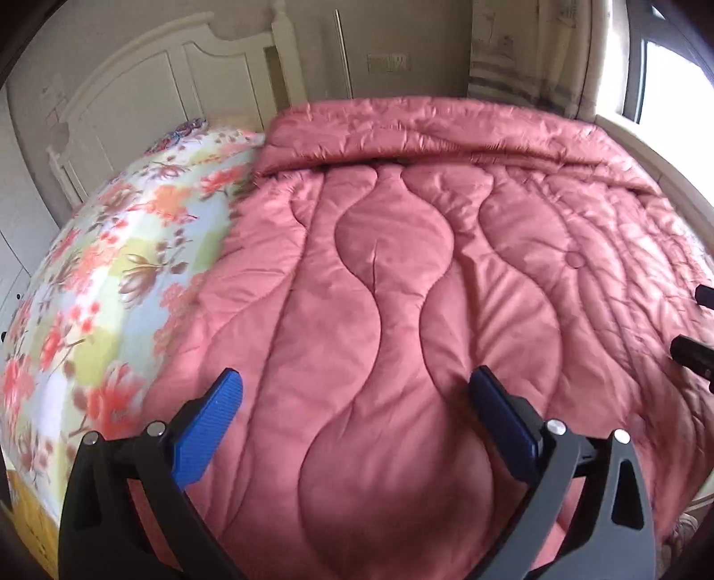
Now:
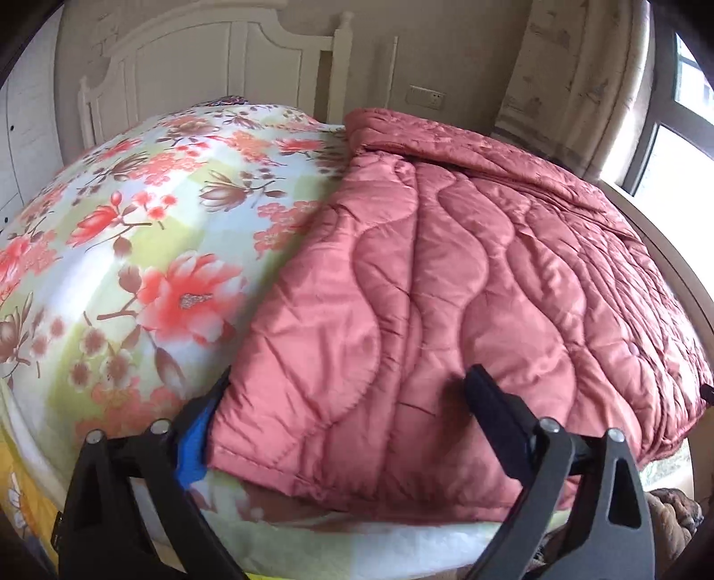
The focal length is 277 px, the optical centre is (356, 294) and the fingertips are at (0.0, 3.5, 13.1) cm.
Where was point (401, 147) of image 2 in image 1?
[302, 159]
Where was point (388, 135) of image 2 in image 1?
[286, 150]
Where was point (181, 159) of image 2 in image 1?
[103, 252]
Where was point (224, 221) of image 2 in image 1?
[137, 318]
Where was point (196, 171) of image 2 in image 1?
[115, 262]
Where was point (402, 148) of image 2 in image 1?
[304, 161]
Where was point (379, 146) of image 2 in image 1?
[276, 168]
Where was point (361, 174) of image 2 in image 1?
[242, 226]
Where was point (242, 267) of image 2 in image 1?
[144, 378]
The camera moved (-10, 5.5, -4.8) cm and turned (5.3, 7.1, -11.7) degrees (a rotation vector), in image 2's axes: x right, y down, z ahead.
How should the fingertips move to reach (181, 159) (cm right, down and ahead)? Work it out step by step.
Same point in image 1: (103, 252)
Lens distortion: too large to triangulate
Depth by eye ≈ 21.8 cm
Right of the camera ≈ -18.1 cm
Down from the camera ≈ -13.9 cm
Offset = (right, down, depth) - fingertips = (-18.1, -13.9, 21.8) - (0.0, 3.5, 13.1) = (-18.1, -17.4, 8.7) cm
Between the fingers? no
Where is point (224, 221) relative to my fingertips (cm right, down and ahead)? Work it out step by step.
Same point in image 1: (137, 318)
Lens distortion: too large to triangulate
Depth by eye ≈ 20.0 cm
Right of the camera ≈ -10.6 cm
Down from the camera ≈ -6.0 cm
Offset = (right, down, depth) - fingertips = (-10.6, -6.0, 20.0) - (0.0, 3.5, 13.1) = (-10.6, -9.5, 6.9) cm
Between the fingers? no
